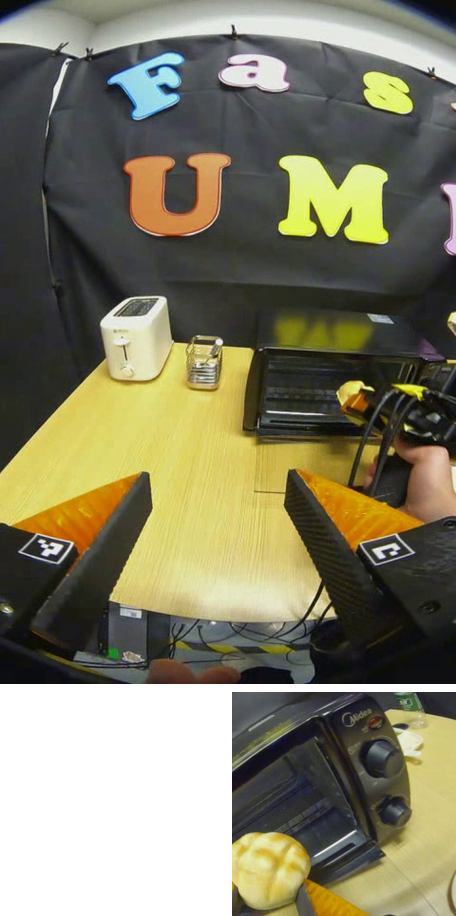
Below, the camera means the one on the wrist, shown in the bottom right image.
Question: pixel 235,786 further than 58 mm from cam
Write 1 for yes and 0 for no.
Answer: 1

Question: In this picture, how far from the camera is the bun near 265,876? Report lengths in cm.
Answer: about 10.8 cm

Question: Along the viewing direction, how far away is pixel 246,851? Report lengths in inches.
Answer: about 4.6 in

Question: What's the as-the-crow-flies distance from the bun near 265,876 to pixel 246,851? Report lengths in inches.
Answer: about 1.1 in

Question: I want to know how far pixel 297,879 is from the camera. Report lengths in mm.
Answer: about 120 mm

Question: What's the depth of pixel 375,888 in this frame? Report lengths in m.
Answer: about 0.204 m

